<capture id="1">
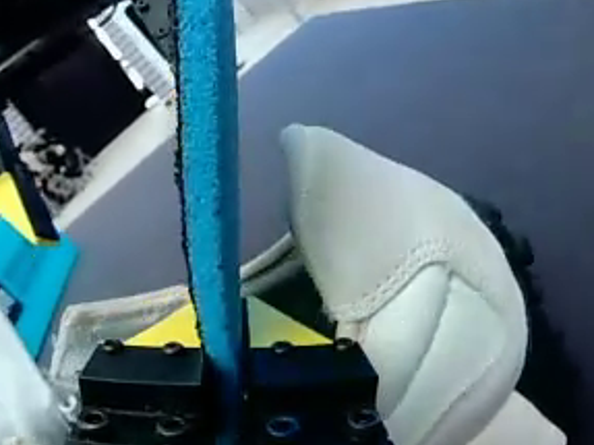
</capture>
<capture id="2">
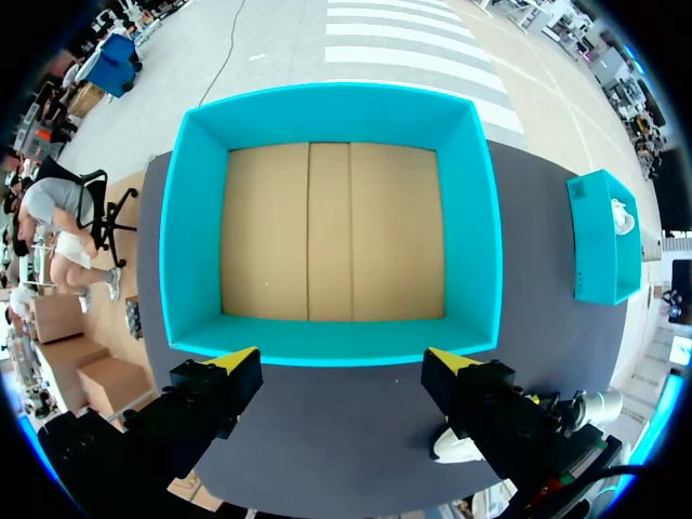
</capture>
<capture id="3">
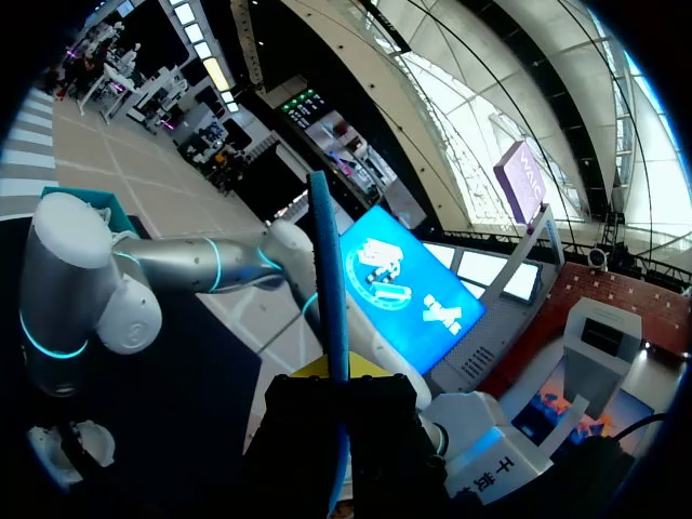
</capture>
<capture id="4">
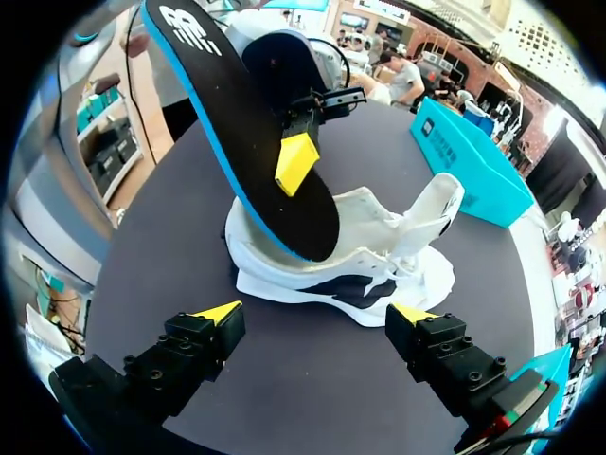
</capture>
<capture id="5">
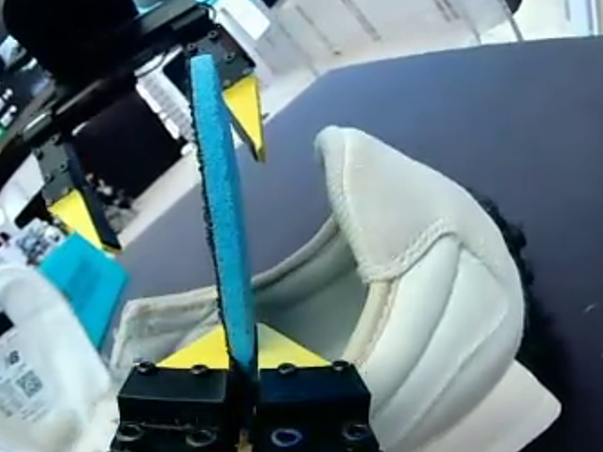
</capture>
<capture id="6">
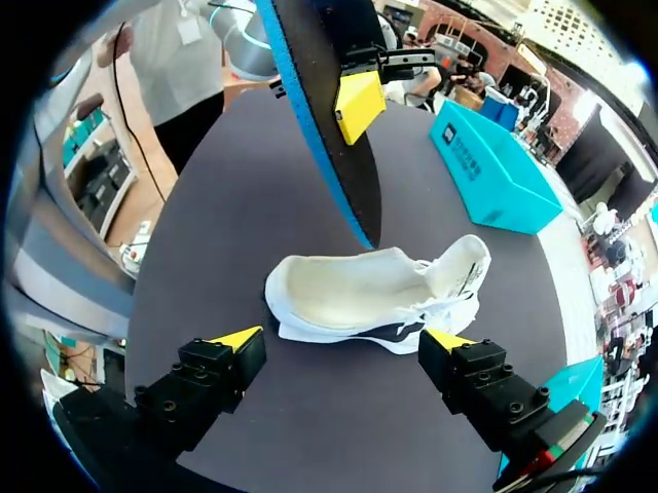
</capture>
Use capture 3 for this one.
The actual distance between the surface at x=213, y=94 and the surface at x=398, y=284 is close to 753.3 cm.
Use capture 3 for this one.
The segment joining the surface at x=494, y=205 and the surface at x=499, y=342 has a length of 375.7 cm.
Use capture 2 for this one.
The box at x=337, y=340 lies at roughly 24.8 cm from the camera.
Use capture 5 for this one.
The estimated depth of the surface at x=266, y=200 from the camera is 50.7 cm.
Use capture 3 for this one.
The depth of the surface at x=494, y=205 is 446.7 cm.
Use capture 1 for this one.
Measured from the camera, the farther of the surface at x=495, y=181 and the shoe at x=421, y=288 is the surface at x=495, y=181.
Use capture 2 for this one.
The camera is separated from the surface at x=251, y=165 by 32.9 cm.
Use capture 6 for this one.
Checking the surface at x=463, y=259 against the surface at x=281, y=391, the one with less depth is the surface at x=463, y=259.
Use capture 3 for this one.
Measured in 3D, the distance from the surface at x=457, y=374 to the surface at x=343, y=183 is 610.4 cm.
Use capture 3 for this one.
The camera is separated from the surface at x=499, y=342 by 212.0 cm.
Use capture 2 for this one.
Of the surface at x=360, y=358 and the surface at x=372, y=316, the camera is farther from the surface at x=372, y=316.
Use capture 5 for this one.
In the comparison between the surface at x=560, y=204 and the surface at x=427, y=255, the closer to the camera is the surface at x=427, y=255.
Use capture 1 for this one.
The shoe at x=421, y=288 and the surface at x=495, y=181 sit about 15.9 cm from each other.
